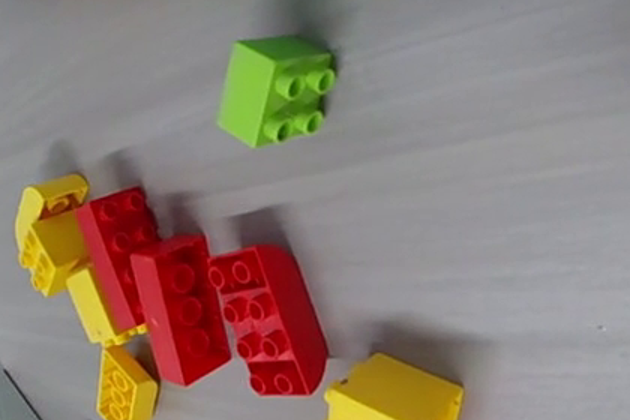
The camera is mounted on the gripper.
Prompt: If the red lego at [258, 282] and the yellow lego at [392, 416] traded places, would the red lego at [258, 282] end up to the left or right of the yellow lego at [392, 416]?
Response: Right.

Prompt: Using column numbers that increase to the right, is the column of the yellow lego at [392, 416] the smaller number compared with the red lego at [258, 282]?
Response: No.

